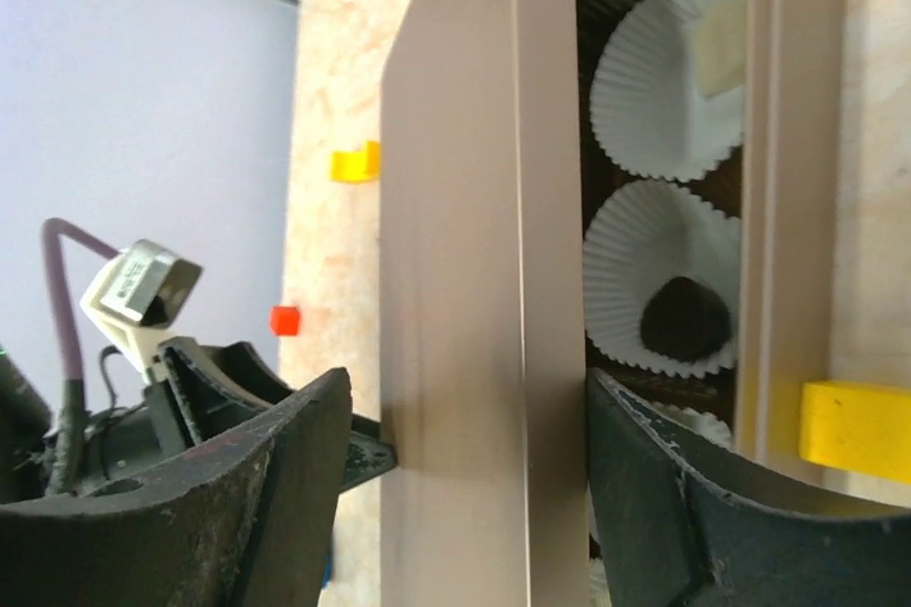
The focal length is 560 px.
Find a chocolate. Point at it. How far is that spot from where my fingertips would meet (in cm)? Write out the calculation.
Where the fingertips would meet: at (465, 379), depth ≈ 14.9 cm
Chocolate: at (684, 318), depth ≈ 21.2 cm
Ahead = object depth - fingertip depth = 21.2 - 14.9 = 6.3 cm
Right of the fingertips ≈ 8.2 cm
Down from the fingertips ≈ -1.4 cm
Straight-line distance = √(ahead² + right² + down²) = √(6.3² + 8.2² + (-1.4)²) = 10.4 cm
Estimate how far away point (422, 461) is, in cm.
22.6
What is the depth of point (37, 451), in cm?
27.2
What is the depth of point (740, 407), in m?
0.155
